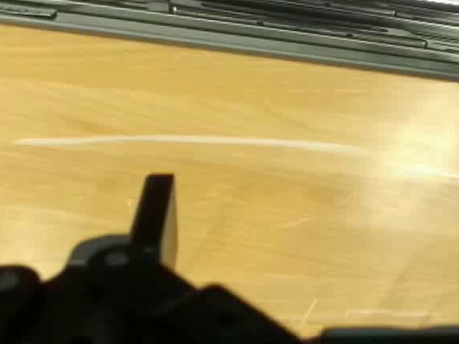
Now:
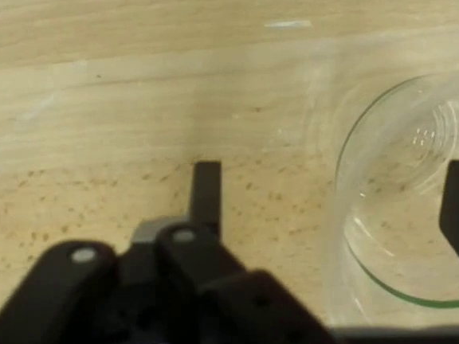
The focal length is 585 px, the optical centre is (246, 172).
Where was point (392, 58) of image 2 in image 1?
hidden
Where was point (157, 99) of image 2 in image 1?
out of view
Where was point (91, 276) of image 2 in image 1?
on the gripper
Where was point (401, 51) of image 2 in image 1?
hidden
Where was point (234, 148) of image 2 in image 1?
hidden
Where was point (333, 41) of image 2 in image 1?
hidden
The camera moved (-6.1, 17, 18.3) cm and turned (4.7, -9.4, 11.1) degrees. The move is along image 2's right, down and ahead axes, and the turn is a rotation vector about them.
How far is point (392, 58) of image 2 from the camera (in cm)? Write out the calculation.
Same point in image 1: hidden, so can't triangulate
Estimated depth: about 24.4 cm
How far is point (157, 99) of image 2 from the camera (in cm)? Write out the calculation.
Same point in image 1: out of view, so can't triangulate
Estimated depth: about 24.6 cm
